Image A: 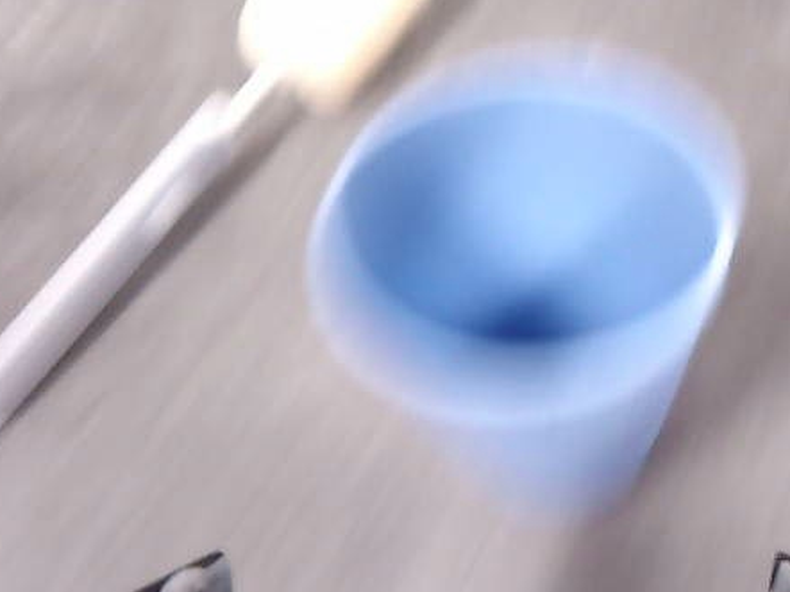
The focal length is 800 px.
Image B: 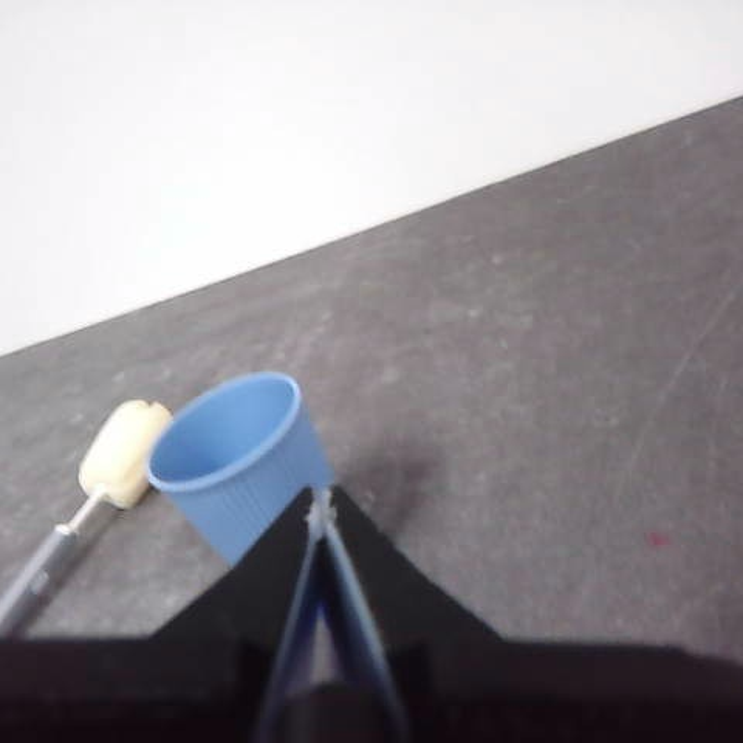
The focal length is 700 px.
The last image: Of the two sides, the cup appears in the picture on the left.
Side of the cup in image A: right.
